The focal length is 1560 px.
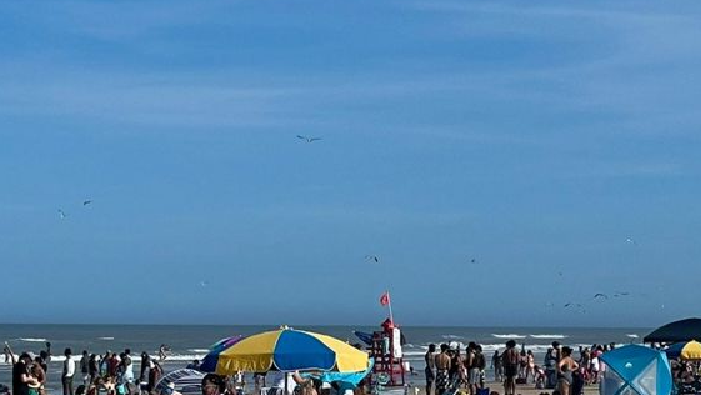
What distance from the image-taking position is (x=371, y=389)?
25.4 m

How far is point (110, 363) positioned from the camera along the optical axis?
1393 inches

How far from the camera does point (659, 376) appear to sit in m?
30.0

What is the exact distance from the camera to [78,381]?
5318 centimetres

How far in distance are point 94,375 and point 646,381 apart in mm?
11006

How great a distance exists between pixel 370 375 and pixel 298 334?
1281 centimetres

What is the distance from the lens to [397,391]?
2158 cm

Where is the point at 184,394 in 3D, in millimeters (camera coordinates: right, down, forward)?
(-3646, 4327, 33953)

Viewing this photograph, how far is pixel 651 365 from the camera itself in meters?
30.0

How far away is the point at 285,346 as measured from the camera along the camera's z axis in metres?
17.1

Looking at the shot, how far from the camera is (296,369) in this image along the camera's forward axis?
16978mm

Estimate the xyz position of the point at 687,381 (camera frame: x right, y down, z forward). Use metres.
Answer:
(7.42, 4.09, 34.97)

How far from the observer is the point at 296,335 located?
1733 centimetres

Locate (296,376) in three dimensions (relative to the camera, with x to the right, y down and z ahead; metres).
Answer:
(-1.13, 3.79, 32.79)
